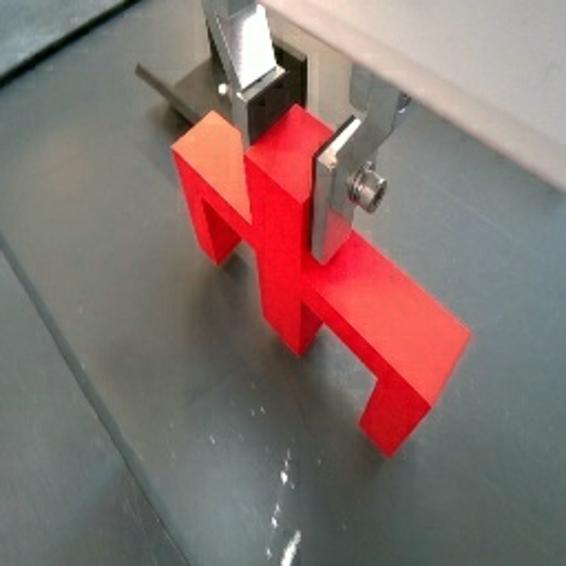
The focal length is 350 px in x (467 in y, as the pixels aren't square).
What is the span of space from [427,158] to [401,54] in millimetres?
240

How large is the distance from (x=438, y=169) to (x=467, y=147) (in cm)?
3.4

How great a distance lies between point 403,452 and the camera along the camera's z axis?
191mm

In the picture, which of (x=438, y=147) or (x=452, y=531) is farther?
(x=438, y=147)

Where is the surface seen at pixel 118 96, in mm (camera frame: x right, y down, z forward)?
(-156, -138, 337)

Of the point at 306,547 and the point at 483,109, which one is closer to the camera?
the point at 483,109

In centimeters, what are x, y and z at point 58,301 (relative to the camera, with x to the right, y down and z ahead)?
(-15.5, 1.0, 24.3)

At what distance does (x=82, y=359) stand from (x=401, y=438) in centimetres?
19.6

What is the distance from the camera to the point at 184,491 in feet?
0.617

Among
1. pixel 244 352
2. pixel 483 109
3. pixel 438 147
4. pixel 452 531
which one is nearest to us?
pixel 483 109

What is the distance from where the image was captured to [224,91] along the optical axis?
0.312 meters

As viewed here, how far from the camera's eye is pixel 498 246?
0.245 meters

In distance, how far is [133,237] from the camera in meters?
0.263

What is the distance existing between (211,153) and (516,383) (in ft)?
0.672

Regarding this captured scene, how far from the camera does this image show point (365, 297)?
148 millimetres

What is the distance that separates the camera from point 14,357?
0.210 metres

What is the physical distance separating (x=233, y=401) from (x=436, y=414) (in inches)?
4.71

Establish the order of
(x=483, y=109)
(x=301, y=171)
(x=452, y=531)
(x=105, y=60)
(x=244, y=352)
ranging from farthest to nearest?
(x=105, y=60) > (x=244, y=352) > (x=452, y=531) > (x=301, y=171) > (x=483, y=109)

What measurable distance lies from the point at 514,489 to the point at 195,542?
0.169 m

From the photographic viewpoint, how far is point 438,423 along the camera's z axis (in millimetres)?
197

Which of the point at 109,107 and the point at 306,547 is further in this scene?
the point at 109,107

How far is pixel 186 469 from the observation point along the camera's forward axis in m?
0.193

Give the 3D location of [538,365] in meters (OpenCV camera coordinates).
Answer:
(0.159, 0.038, 0.208)
